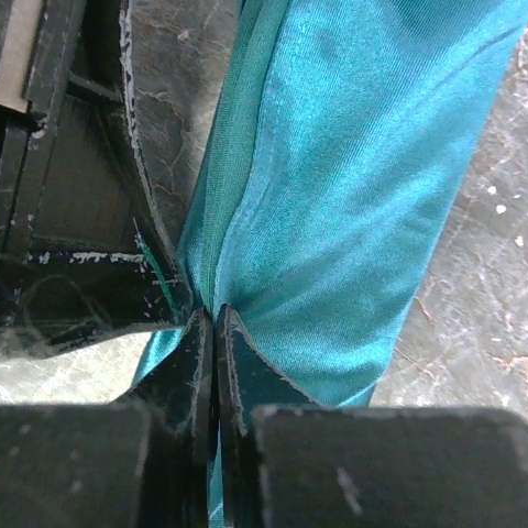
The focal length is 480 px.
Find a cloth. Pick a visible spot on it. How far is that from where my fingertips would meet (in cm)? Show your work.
Where the fingertips would meet: at (216, 319), depth ≈ 15.0 cm
Cloth: at (362, 81), depth ≈ 14.5 cm
Ahead = object depth - fingertip depth = 14.5 - 15.0 = -0.5 cm
Right of the fingertips ≈ 4.5 cm
Down from the fingertips ≈ -7.3 cm
Distance = √(ahead² + right² + down²) = √((-0.5)² + 4.5² + (-7.3)²) = 8.6 cm
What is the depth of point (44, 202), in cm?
10.7
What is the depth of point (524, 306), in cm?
16.9
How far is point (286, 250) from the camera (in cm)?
15.4
